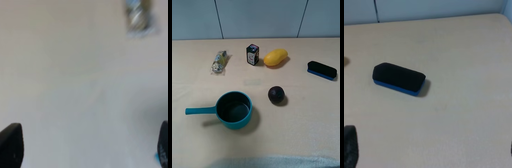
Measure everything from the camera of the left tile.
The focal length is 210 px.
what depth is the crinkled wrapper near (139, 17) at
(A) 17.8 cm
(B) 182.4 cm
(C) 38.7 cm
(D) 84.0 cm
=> (C)
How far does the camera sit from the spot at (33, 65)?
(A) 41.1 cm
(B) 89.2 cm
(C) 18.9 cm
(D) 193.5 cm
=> (A)
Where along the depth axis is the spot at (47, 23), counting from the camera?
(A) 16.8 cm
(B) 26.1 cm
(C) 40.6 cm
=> (C)
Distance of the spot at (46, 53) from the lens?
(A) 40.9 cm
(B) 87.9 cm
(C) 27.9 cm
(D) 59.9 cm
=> (A)
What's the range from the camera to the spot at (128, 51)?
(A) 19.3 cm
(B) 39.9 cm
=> (B)
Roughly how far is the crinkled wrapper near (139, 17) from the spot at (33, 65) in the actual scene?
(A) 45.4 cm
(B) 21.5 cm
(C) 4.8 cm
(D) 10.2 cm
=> (B)
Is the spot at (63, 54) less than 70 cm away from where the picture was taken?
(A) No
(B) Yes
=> (B)
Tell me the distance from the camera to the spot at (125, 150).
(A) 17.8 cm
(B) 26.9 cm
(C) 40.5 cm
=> (C)
